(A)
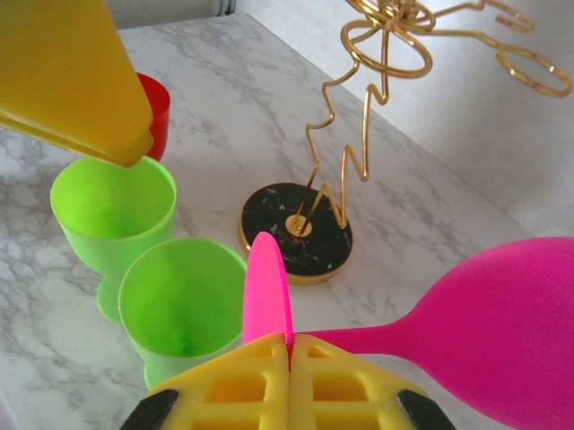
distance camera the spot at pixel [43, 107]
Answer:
7.4 centimetres.
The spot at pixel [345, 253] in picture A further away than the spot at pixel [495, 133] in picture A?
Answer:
Nope.
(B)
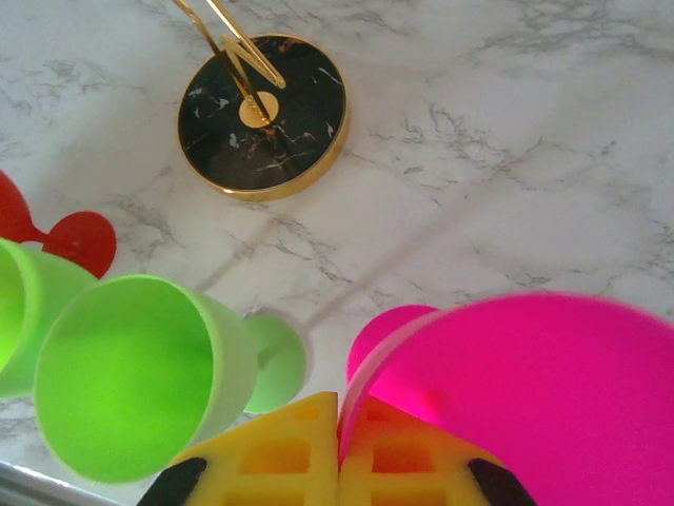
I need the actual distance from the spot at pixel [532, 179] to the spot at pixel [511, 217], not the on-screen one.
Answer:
3.6 centimetres.
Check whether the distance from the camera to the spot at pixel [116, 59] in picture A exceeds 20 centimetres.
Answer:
Nope.
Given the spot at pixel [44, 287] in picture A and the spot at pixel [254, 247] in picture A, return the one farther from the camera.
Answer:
The spot at pixel [44, 287] in picture A.
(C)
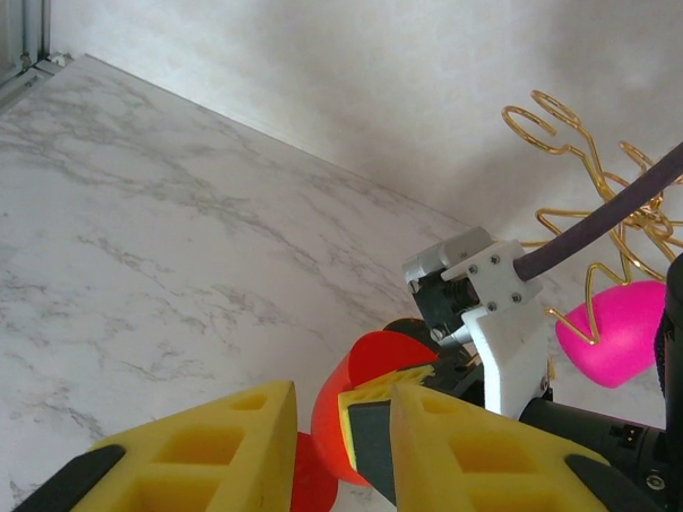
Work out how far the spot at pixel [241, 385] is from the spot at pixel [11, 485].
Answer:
18.0 centimetres.
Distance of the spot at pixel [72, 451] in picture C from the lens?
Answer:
31.9 centimetres.
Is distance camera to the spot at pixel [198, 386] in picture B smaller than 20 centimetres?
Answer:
Nope.
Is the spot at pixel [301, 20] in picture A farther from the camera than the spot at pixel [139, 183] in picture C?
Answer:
Yep.
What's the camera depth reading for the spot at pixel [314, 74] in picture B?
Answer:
35.7 centimetres.
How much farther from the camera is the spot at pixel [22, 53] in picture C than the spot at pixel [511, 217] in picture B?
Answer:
28.8 centimetres.
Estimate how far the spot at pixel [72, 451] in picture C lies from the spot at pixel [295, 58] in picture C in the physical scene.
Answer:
54.3 centimetres.
